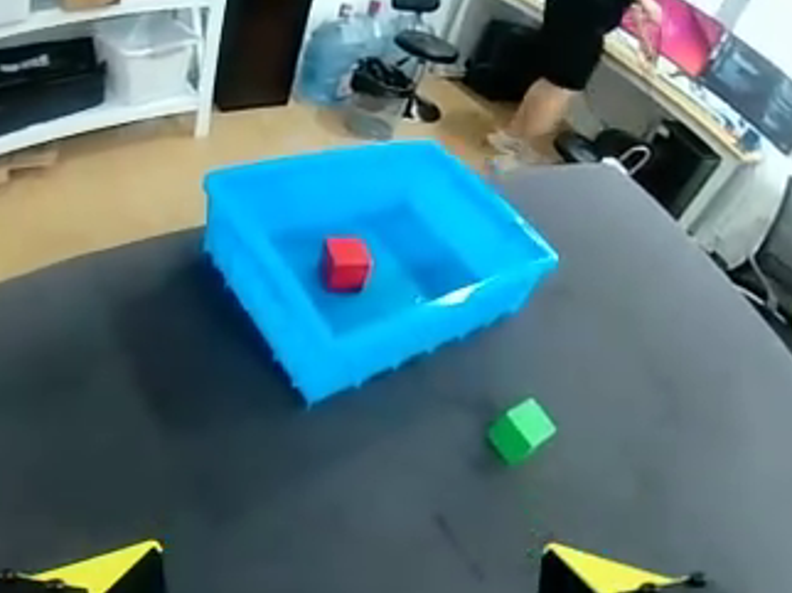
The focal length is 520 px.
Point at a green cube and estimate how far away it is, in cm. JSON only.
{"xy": [527, 426], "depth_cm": 32.7}
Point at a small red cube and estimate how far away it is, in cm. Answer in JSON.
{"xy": [345, 254], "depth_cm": 37.0}
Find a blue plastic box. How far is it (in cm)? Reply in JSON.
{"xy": [461, 259], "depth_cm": 45.5}
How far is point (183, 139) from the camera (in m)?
1.68
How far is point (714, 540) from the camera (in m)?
0.34
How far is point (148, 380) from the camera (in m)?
0.31
